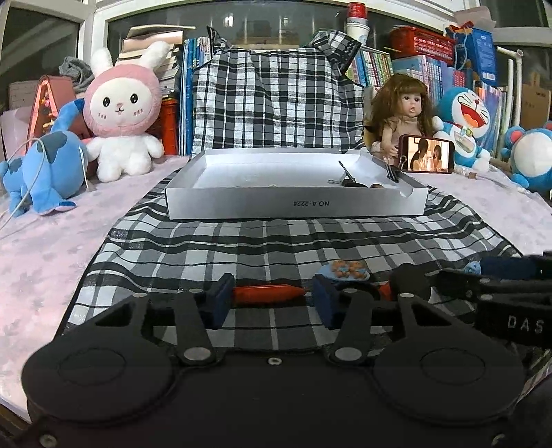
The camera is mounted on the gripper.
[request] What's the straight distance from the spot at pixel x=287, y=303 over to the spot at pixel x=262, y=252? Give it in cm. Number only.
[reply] 6.5
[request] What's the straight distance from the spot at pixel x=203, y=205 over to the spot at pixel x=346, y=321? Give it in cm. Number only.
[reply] 21.3
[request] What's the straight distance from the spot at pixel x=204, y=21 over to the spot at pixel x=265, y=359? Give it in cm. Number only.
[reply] 100.5
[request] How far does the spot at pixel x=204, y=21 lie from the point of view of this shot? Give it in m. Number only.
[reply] 0.699
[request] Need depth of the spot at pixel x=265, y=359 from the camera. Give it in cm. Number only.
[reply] 5.8
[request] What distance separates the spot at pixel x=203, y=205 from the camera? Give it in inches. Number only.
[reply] 10.2
